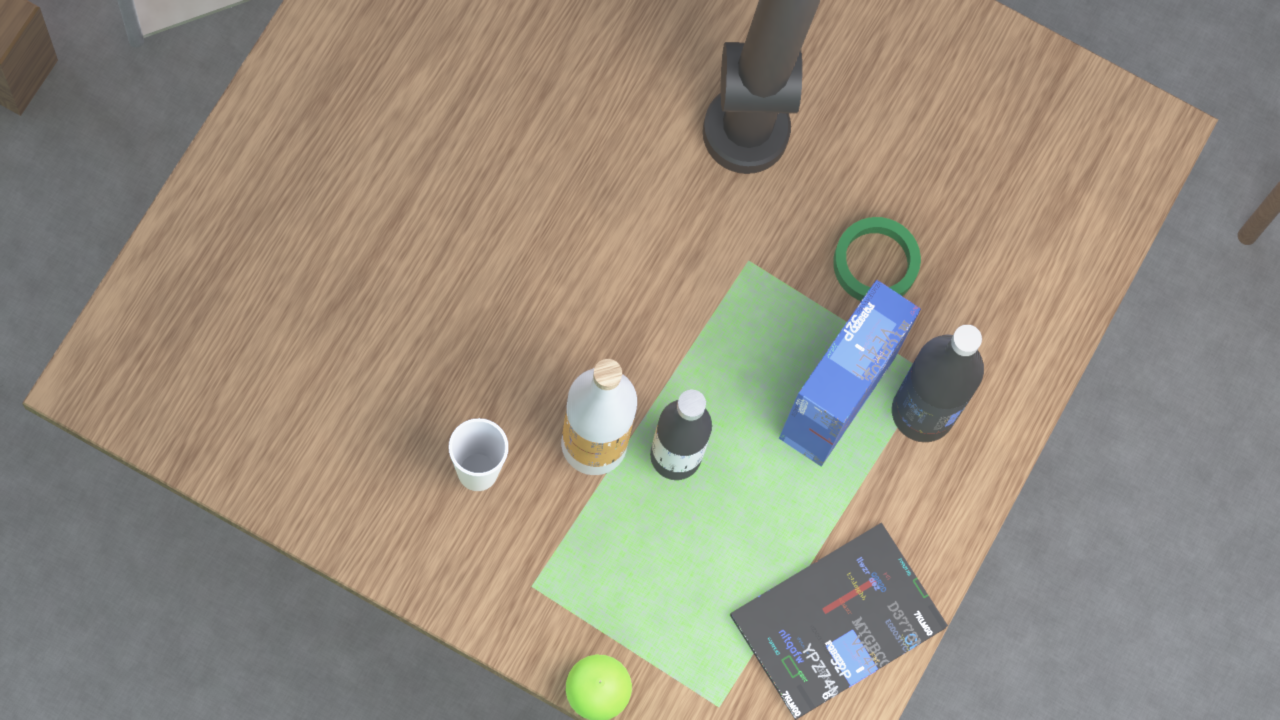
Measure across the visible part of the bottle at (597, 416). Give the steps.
Physical span ≈ 7.3 cm
Edges: (566, 411), (632, 422)
Span in the image = sqrt((632 - 566)^2 + (422 - 411)^2) = 67 px
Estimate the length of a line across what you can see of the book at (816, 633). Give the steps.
Physical span ≈ 20.6 cm
Edges: (762, 667), (914, 574)
Span in the image = sqrt((914 - 762)^2 + (667 - 574)^2) = 178 px
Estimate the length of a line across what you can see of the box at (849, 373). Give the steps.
Physical span ≈ 6.5 cm
Edges: (824, 356), (873, 389)
Span in the image = sqrt((873 - 824)^2 + (389 - 356)^2) = 59 px
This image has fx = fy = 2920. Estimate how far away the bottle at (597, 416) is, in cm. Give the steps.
Distance from the camera = focal length * physical span / span in the image = 2920 * 7.3 / 67 = 318.1 cm
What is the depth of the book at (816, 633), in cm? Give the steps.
Distance from the camera = focal length * physical span / span in the image = 2920 * 20.6 / 178 = 337.9 cm
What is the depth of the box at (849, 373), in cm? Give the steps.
Distance from the camera = focal length * physical span / span in the image = 2920 * 6.5 / 59 = 321.7 cm
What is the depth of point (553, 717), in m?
3.974
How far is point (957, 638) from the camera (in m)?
4.039
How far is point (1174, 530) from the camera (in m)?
4.102
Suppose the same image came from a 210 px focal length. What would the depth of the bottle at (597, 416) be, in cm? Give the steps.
Distance from the camera = focal length * physical span / span in the image = 210 * 7.3 / 67 = 22.9 cm
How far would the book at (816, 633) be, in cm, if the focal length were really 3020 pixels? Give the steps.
Distance from the camera = focal length * physical span / span in the image = 3020 * 20.6 / 178 = 349.5 cm
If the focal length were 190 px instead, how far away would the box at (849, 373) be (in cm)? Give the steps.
Distance from the camera = focal length * physical span / span in the image = 190 * 6.5 / 59 = 20.9 cm
